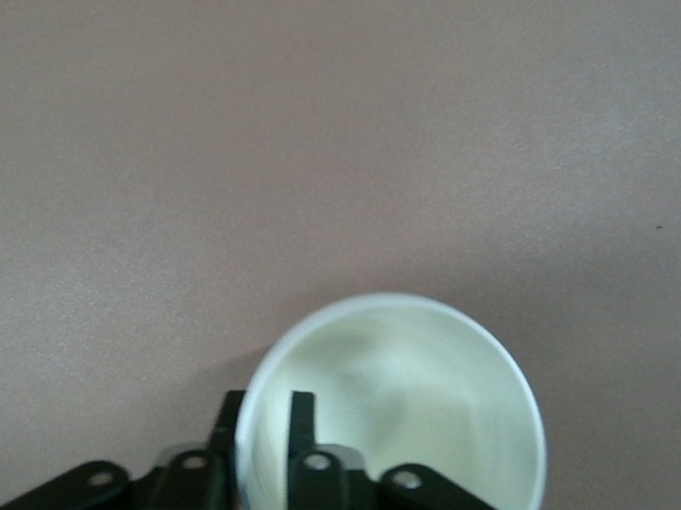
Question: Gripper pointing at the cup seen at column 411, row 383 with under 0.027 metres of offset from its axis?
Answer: No.

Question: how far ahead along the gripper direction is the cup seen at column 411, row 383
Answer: 3 centimetres.

